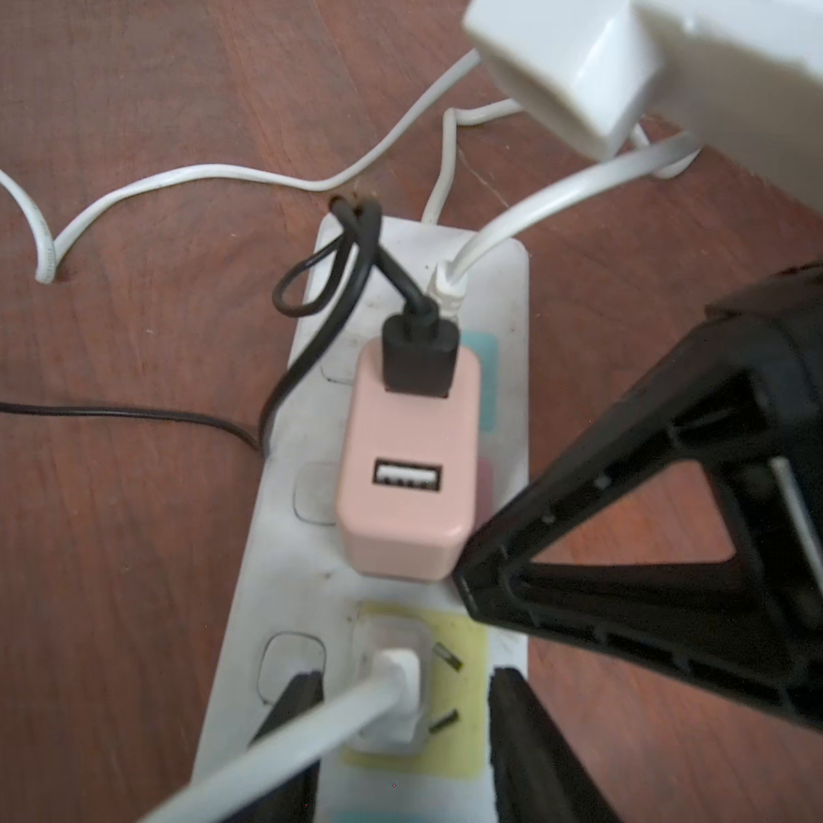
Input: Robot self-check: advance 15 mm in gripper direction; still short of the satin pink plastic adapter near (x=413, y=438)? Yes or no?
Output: Yes.
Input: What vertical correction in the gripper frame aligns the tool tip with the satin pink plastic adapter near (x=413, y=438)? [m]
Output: It's 0.035 m up in the gripper's frame.
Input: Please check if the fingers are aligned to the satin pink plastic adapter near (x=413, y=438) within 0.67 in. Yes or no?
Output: No.
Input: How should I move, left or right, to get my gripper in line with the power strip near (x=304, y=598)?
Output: My answer: left.
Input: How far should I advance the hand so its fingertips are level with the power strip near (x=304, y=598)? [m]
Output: 0.042 m along the approach axis.
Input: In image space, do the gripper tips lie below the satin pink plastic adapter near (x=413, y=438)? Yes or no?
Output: Yes.
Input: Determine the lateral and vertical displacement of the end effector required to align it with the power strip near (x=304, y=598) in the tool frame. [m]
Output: Go 0.034 m left and 0.024 m down.
